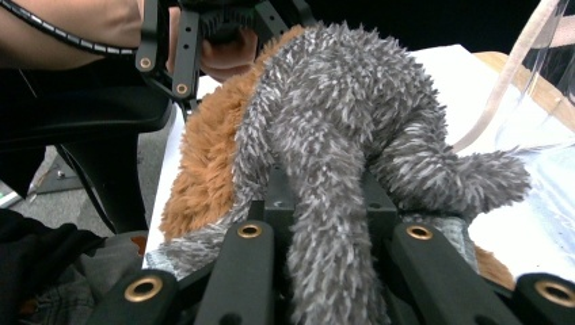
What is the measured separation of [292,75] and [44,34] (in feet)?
1.064

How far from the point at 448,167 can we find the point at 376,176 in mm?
22

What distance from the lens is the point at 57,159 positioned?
1.386 meters

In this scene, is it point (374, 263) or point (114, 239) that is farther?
point (114, 239)

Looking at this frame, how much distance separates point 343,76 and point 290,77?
0.057ft

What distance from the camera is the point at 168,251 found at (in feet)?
0.292

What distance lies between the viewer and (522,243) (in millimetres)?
263

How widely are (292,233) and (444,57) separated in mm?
548

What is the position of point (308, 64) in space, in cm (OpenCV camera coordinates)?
(0.7, -3.2, 9.7)

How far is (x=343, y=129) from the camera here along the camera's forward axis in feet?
0.288

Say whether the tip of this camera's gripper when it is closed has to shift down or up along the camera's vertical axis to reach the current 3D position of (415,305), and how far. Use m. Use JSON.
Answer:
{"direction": "down", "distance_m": 0.022}

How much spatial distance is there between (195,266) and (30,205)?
1.537 meters

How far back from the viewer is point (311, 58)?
0.326 feet

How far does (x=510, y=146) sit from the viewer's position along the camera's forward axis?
0.348 meters

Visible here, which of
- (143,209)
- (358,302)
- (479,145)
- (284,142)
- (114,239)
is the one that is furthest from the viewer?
(143,209)

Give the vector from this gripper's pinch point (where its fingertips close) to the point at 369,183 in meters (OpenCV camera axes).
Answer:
(0.016, 0.000, -0.022)

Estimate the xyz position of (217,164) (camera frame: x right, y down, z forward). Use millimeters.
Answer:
(-34, 1, 145)

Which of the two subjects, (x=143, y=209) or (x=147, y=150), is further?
(x=147, y=150)

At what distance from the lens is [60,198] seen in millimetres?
1229

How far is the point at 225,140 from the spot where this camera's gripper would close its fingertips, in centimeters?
5.4

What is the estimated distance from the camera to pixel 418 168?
92mm

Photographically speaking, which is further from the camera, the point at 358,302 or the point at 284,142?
the point at 284,142

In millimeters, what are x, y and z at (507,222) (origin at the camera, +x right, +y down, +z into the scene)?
(210, 57, 278)

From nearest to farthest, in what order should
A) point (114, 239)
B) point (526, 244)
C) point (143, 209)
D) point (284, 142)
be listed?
point (284, 142), point (526, 244), point (114, 239), point (143, 209)

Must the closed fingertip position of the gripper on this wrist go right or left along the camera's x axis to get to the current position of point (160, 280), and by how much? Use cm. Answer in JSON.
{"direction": "left", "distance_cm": 3.5}

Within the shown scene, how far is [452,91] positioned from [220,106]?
0.409m

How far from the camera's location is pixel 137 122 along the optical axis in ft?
1.224
